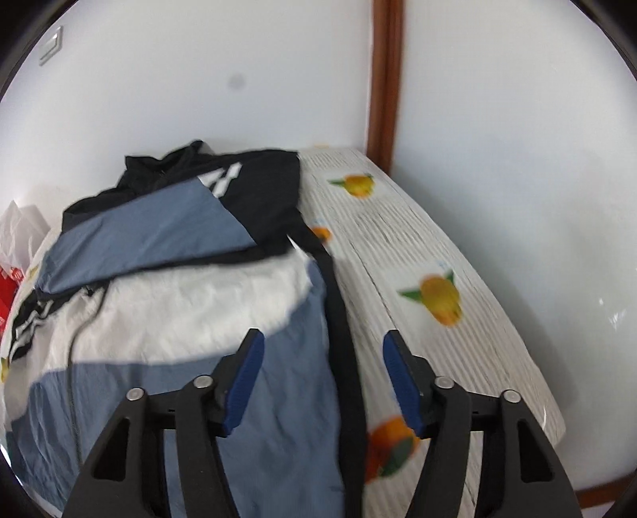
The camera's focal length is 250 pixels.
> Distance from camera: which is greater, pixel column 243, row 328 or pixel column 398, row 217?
Pixel column 398, row 217.
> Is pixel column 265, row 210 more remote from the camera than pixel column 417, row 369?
Yes.
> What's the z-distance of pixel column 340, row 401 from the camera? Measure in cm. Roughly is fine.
15 centimetres.
